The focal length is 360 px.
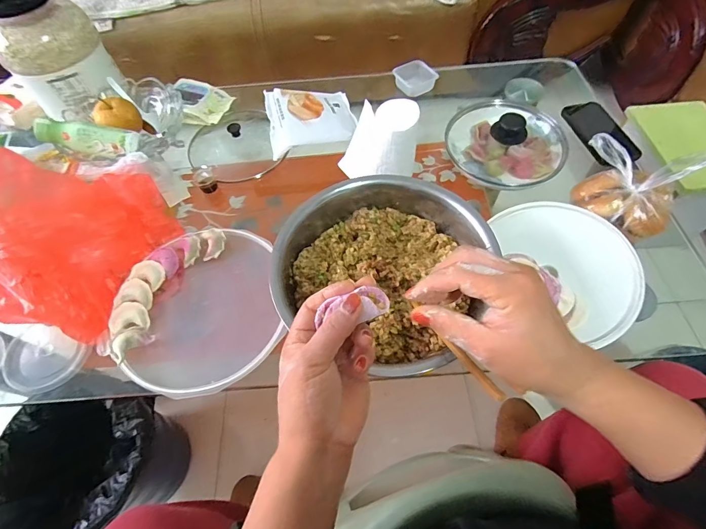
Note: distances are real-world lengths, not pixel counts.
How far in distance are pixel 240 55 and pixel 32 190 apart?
0.840m

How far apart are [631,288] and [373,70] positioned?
1023 millimetres

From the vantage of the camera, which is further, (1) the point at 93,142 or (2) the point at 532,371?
(1) the point at 93,142

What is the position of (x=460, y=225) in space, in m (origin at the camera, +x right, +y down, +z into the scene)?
(0.153, -0.055, 0.520)

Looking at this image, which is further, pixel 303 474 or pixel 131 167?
pixel 131 167

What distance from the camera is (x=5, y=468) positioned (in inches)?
24.02

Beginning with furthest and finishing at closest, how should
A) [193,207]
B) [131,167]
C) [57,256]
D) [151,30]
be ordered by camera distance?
[151,30] > [193,207] > [131,167] > [57,256]

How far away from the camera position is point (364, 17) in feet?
3.623

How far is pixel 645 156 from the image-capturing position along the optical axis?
2.959ft

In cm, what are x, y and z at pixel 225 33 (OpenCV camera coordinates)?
(-39.1, -71.1, 111.8)

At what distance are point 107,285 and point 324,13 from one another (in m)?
1.004

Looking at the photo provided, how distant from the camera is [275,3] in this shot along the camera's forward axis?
1.079 metres

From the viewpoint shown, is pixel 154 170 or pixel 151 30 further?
pixel 151 30

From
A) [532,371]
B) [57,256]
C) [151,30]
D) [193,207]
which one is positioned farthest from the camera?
[151,30]

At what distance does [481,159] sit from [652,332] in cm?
69.5

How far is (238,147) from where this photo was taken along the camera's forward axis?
0.706 meters

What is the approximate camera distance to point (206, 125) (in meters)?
0.747

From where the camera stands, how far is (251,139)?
71.3 cm

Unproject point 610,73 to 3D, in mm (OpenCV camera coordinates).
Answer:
(907, -675, 1286)

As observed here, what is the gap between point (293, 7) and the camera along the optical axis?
1089 millimetres

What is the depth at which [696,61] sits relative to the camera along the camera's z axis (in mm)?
1002

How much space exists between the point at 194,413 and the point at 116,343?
17.62 inches

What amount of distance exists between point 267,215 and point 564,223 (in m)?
0.594
